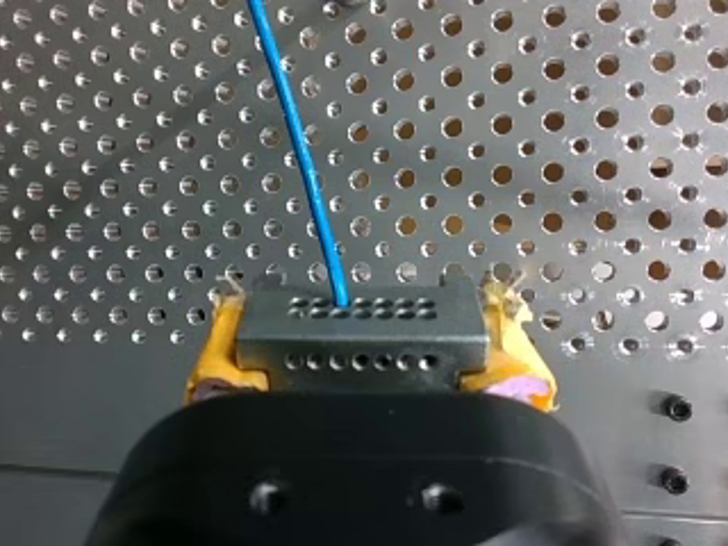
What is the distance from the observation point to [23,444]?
0.345 m

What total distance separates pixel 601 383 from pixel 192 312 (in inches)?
7.26

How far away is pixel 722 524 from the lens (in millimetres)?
275

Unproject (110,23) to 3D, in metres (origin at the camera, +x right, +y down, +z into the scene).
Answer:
(-0.115, -0.113, 0.311)

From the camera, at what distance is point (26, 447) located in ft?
1.132

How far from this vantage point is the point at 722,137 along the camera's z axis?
262 mm

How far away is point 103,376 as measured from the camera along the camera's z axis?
1.087ft

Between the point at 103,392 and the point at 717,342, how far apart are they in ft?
0.903

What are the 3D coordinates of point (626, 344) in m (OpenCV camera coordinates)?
(0.107, 0.029, 0.277)

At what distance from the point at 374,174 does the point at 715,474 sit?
0.606 ft

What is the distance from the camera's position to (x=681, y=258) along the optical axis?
0.883ft

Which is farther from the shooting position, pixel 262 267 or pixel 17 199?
pixel 17 199

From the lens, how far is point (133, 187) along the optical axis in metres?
0.317

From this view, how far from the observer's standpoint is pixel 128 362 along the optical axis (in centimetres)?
32.8

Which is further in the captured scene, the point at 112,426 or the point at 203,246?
the point at 112,426

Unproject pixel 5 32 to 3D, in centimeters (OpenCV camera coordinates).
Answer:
(-16.9, -11.3, 32.3)

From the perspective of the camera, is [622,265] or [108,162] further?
[108,162]

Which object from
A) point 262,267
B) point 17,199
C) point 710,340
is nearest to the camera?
point 710,340

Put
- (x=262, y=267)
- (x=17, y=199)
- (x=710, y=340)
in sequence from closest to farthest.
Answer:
(x=710, y=340)
(x=262, y=267)
(x=17, y=199)

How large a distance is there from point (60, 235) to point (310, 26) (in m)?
0.155

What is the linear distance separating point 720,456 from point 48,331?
12.08 inches

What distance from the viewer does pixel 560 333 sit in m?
0.282

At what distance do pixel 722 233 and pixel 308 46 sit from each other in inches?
7.26
